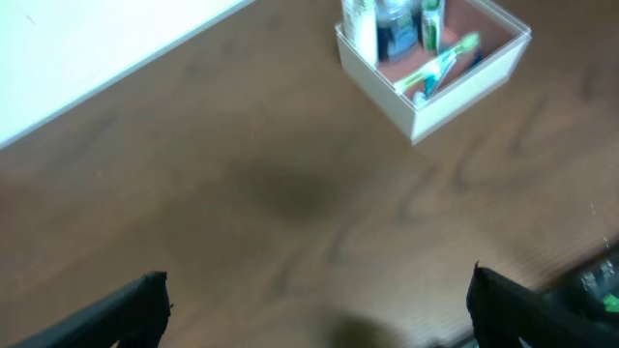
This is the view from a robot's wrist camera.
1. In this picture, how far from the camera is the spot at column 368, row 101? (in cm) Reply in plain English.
The spot at column 368, row 101 sits 52.7 centimetres from the camera.
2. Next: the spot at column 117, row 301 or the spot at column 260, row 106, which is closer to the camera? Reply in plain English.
In the depth comparison of the spot at column 117, row 301 and the spot at column 260, row 106, the closer one is the spot at column 117, row 301.
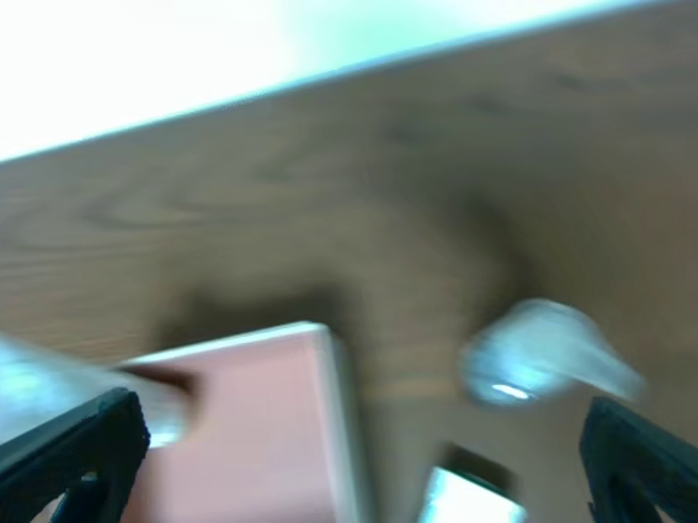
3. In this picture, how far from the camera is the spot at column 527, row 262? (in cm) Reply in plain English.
The spot at column 527, row 262 sits 41.0 centimetres from the camera.
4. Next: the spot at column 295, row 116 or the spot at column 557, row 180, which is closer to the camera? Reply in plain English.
In the depth comparison of the spot at column 295, row 116 and the spot at column 557, row 180, the closer one is the spot at column 557, row 180.
